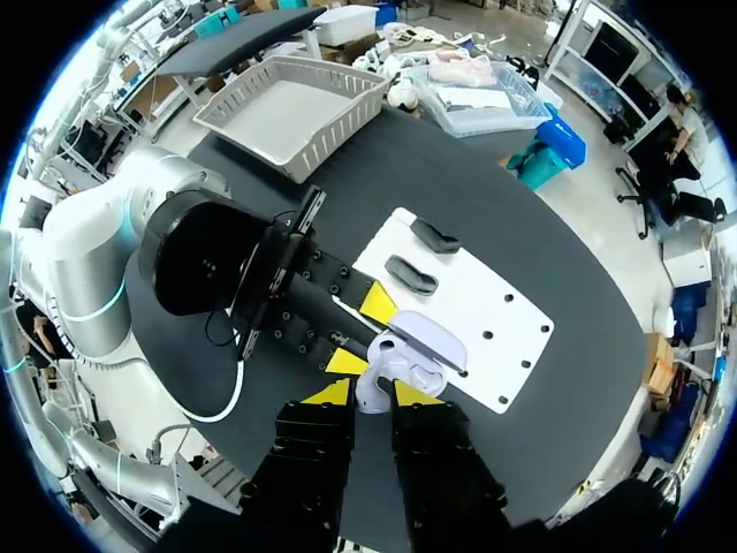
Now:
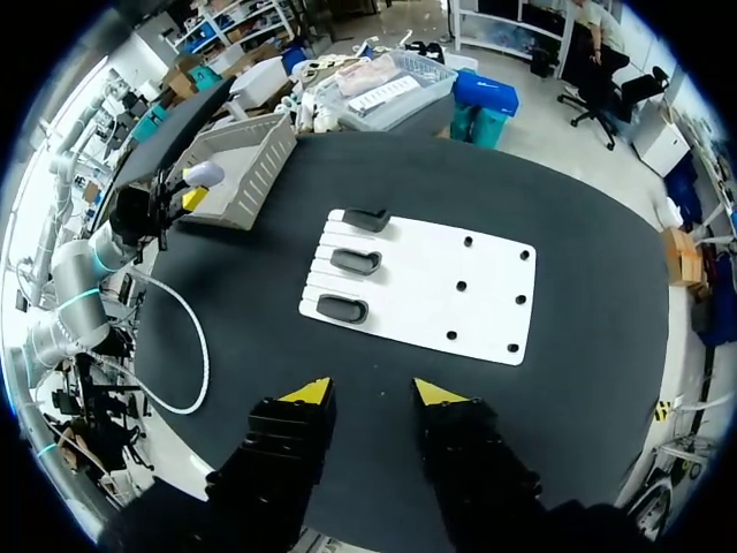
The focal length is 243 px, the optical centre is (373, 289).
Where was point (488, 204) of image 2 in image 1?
[537, 269]
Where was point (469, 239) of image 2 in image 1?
[510, 296]
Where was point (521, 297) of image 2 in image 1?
[526, 362]
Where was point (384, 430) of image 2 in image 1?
[372, 431]
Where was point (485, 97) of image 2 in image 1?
[556, 140]
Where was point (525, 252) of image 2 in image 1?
[546, 327]
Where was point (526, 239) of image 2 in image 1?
[552, 314]
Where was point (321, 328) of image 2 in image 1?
[348, 323]
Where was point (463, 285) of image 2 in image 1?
[490, 335]
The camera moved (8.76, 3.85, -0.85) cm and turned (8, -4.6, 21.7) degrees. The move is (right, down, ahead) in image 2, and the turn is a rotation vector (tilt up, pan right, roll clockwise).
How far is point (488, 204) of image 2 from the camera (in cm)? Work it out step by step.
Same point in image 1: (537, 269)
Lens distortion: too large to triangulate
Depth ≈ 31.0 cm
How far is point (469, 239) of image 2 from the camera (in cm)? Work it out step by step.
Same point in image 1: (510, 296)
Lens distortion: too large to triangulate
Depth ≈ 28.8 cm
